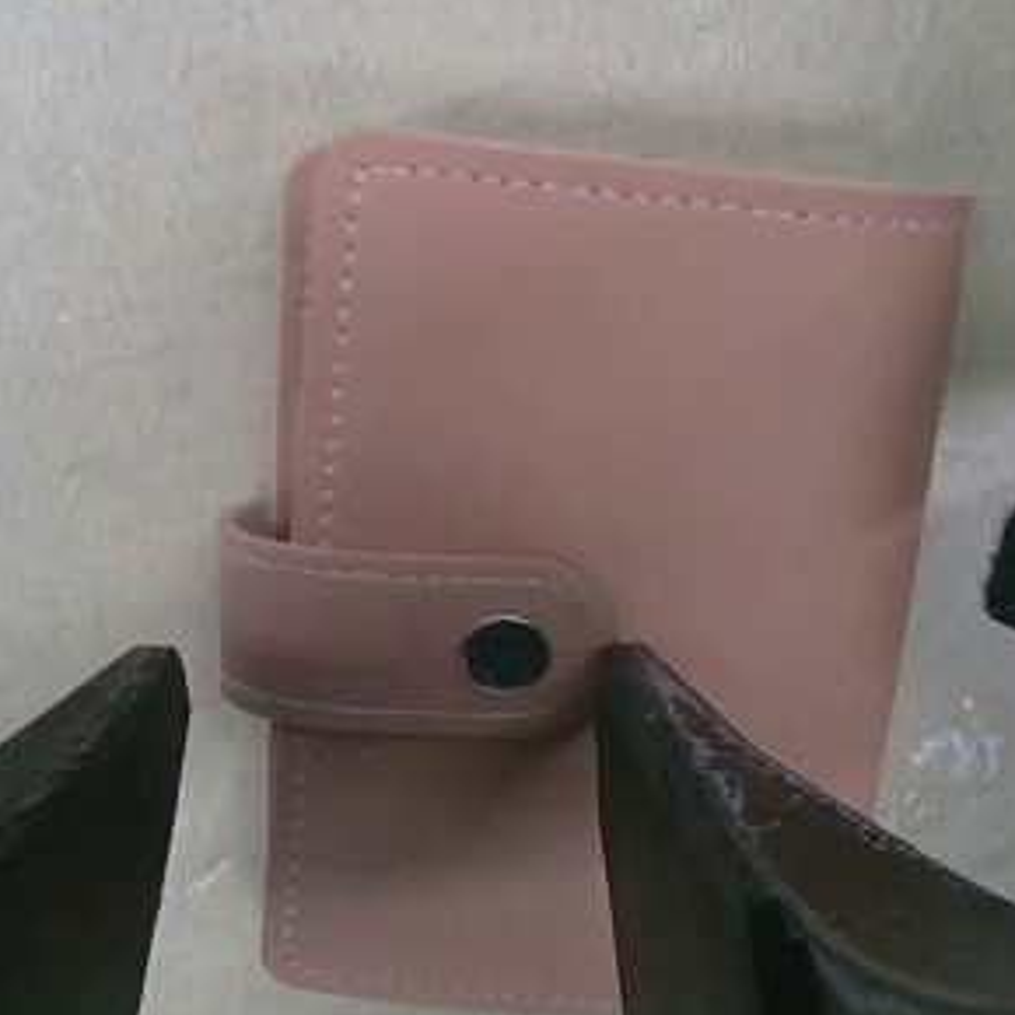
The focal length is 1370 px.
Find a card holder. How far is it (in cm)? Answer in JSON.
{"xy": [603, 400], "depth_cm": 14.3}
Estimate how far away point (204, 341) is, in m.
0.162
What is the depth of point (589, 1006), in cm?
16.5
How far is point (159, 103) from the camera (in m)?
0.154
